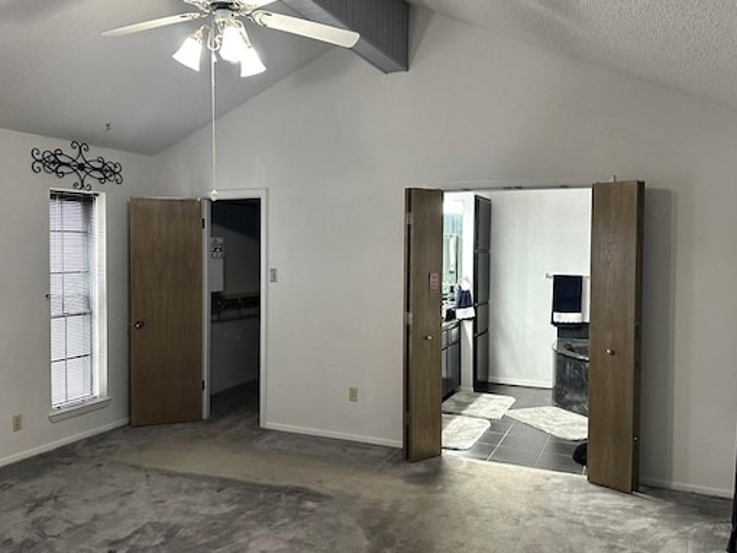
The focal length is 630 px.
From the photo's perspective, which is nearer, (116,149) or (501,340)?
(116,149)

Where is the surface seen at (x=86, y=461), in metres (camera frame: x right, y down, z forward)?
(-2.01, 1.32, 4.40)

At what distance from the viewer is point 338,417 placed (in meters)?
5.07

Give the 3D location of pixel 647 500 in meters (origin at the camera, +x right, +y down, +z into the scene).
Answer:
(1.69, 1.35, 3.92)

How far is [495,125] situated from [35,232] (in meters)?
3.43

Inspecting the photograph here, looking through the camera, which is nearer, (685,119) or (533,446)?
(685,119)

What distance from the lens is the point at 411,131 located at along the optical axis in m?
4.73

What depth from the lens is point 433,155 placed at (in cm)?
469

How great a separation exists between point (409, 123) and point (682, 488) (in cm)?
308

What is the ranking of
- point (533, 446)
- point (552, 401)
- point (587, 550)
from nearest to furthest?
point (587, 550) < point (533, 446) < point (552, 401)

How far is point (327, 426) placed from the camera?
511 centimetres

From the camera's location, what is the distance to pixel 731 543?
322 cm

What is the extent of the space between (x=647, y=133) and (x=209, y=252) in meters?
3.63

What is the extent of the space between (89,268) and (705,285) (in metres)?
4.54

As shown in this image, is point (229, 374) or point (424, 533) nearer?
point (424, 533)

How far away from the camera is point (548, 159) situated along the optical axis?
437 centimetres

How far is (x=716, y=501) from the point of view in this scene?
3.95 meters

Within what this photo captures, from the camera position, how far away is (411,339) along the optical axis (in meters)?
4.49

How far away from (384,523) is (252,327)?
12.8 ft

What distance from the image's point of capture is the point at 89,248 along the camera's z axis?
16.6 ft

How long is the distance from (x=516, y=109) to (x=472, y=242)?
2.25 metres

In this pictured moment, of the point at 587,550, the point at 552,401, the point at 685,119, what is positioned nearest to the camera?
the point at 587,550

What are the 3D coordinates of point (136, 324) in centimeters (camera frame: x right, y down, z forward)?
(-197, 41, 523)
